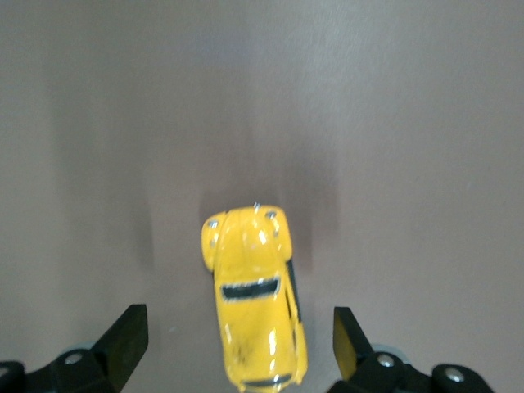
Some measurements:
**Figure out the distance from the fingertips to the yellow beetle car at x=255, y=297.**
0.8 inches.

